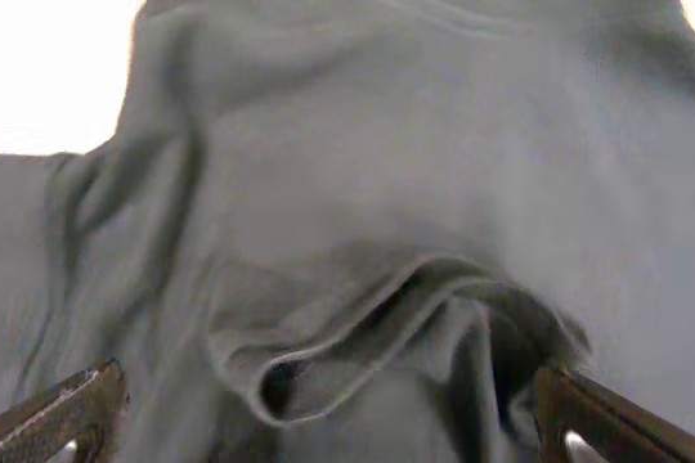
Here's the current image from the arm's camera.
Operator: How much left-right adjustment before the fingers are lined up with the shirt located at (x=371, y=335)? Tell me briefly.
Robot: 0.6 inches to the right or so.
Operator: Tell me how far into the scene the shirt located at (x=371, y=335) sits, measured from the camera. Answer in a sentence.
Robot: The depth is 6.2 inches.
